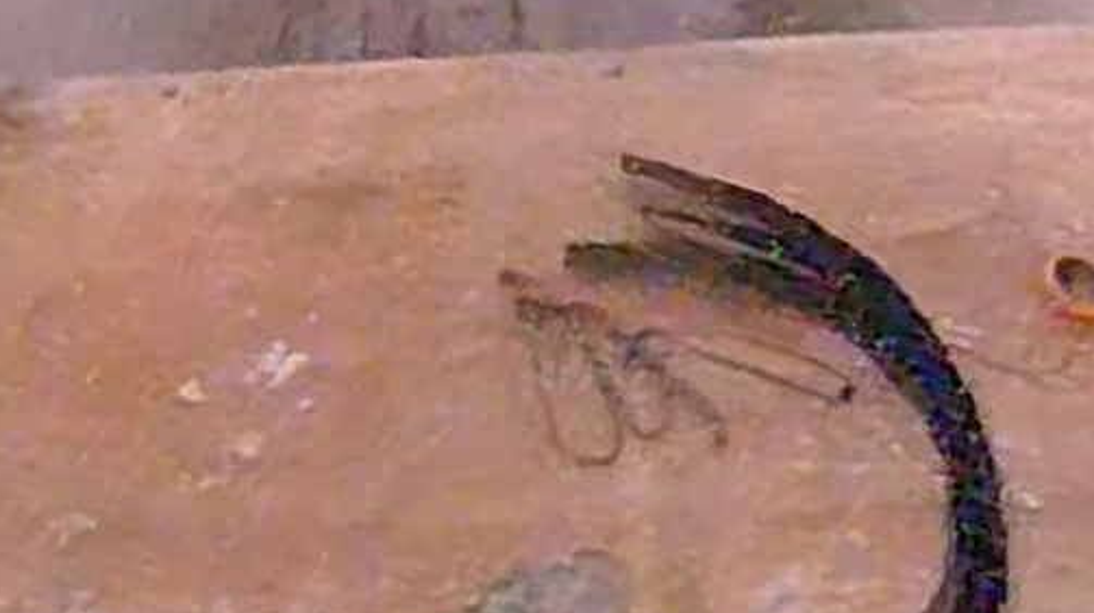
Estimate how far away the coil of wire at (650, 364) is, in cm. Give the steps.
Edge pixels: (496, 280), (855, 391)
Real span ~ 16.4 cm
Apparent span = sqrt((855 - 496)**2 + (391 - 280)**2) = 376 px
Focal length ~ 1700 px
Distance = focal length * real span / apparent span = 1700 * 16.4 / 376 = 74.1 cm
